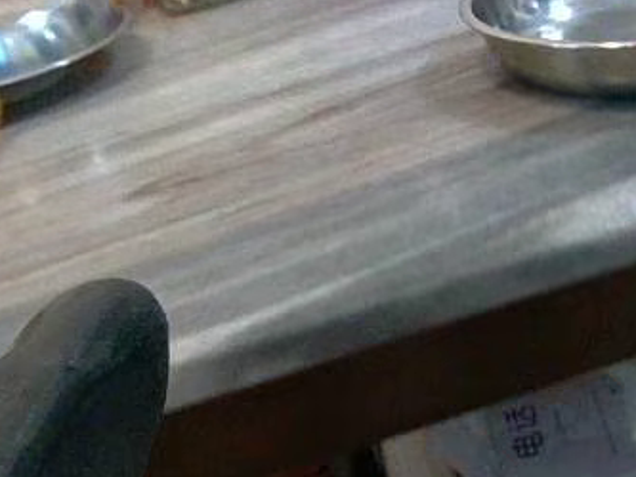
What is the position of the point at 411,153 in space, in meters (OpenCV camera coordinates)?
(0.037, -0.034, 0.308)

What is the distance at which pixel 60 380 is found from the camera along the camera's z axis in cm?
7.3

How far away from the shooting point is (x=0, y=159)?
0.40 meters

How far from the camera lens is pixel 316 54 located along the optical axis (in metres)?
0.44

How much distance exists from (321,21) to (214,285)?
0.933 ft

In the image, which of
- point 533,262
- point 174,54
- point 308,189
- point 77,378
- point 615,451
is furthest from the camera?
point 615,451

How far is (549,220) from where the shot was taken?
0.25m

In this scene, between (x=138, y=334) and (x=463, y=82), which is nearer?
(x=138, y=334)

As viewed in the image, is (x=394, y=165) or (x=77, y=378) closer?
(x=77, y=378)

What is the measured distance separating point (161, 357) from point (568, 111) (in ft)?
0.83

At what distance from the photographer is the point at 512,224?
0.822ft

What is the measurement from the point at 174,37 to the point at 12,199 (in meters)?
0.22

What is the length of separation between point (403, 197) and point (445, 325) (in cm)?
6.2

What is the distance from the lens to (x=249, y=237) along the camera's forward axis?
0.28 m

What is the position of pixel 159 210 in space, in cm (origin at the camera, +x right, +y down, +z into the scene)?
(-6.2, -1.1, 31.2)

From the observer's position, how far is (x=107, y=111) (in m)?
0.43

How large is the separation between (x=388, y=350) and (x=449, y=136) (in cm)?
11.4

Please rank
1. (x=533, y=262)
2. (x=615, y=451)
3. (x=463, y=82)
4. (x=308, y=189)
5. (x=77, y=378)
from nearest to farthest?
(x=77, y=378)
(x=533, y=262)
(x=308, y=189)
(x=463, y=82)
(x=615, y=451)

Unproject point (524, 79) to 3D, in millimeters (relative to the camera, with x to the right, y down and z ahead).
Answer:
(93, -71, 345)

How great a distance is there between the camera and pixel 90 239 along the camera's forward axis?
0.30 metres

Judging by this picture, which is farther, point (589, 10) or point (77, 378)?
point (589, 10)

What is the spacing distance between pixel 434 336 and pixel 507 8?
0.20 metres

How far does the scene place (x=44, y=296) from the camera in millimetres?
274
